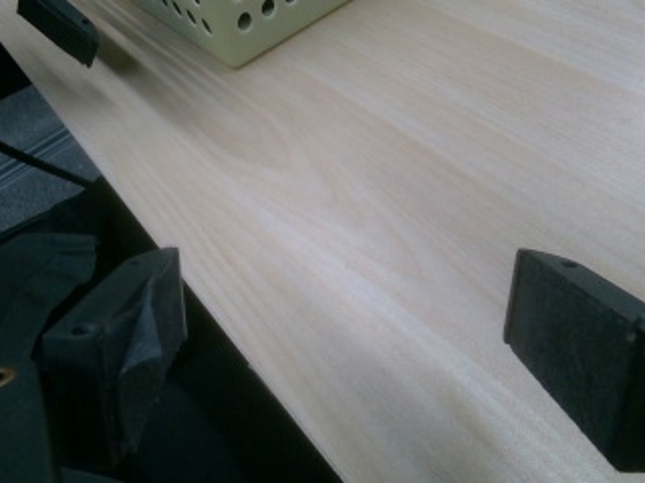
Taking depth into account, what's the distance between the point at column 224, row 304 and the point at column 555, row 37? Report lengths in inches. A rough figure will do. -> 8 inches
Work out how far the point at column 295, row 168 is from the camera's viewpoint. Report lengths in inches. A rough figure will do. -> 7 inches
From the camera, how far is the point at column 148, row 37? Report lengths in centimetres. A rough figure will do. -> 26 centimetres
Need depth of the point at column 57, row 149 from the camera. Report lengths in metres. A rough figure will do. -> 1.14 metres
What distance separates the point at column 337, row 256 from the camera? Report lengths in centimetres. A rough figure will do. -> 16 centimetres
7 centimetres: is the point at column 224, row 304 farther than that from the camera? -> yes
